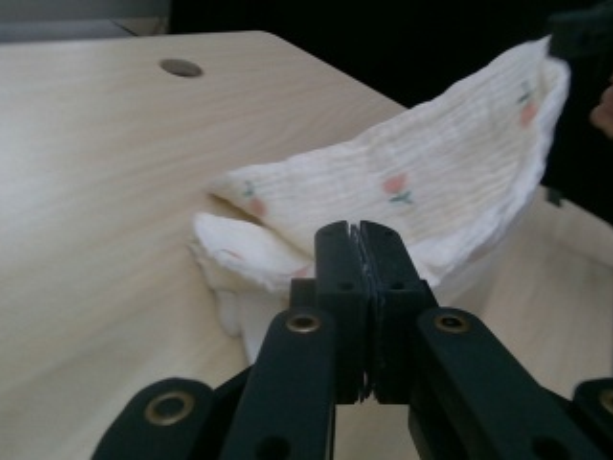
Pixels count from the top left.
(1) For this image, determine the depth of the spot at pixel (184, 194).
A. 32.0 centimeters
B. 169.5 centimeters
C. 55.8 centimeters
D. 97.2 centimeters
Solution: A.
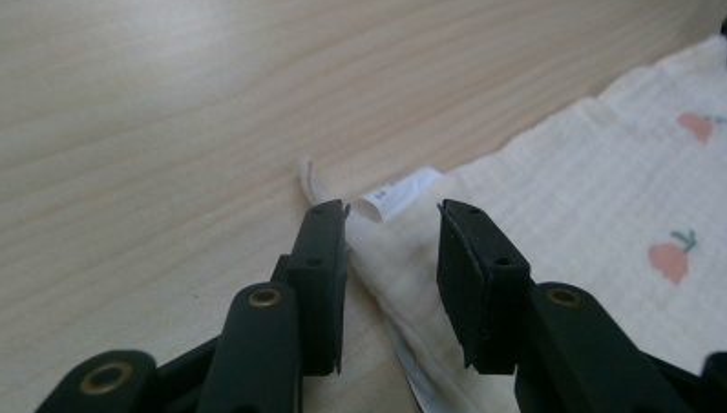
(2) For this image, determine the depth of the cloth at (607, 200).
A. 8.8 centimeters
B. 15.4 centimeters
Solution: B.
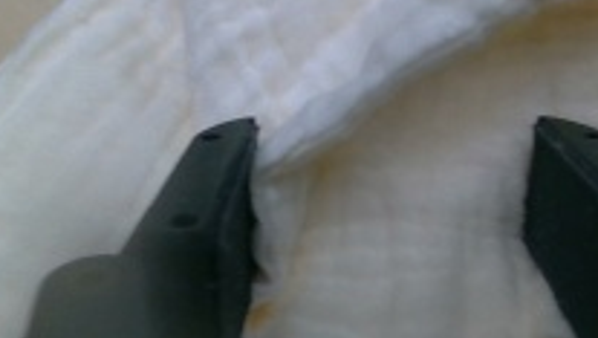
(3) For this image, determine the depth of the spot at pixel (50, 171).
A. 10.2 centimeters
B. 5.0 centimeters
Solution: A.
